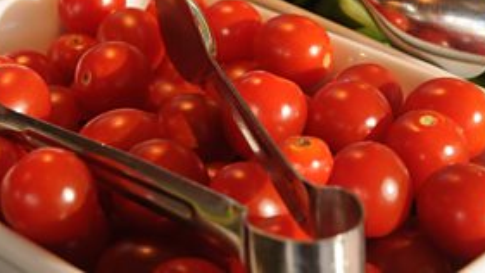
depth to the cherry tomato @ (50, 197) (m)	0.493
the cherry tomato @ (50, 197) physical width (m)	0.029
